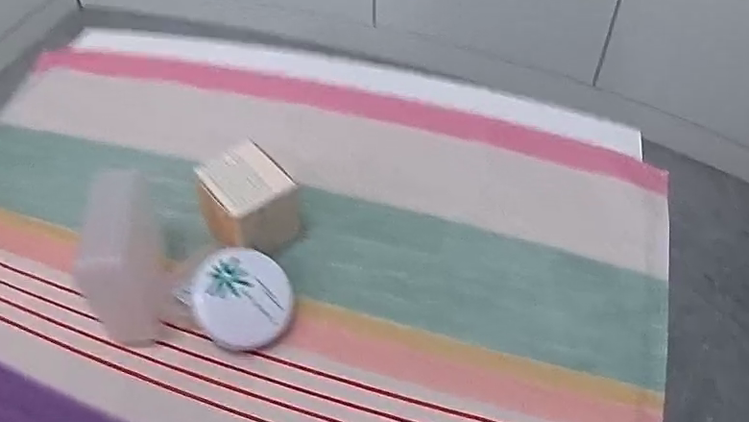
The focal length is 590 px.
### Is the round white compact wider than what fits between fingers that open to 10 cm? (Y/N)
N

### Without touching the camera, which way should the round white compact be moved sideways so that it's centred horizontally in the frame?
right

